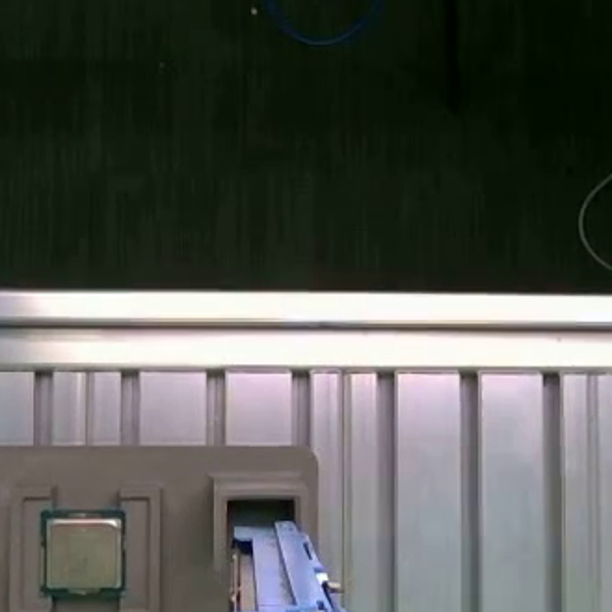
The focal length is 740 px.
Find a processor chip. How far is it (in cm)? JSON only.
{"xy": [82, 542], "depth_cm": 31.5}
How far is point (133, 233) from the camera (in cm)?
115.3
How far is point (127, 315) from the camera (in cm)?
33.9
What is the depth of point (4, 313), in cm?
33.8
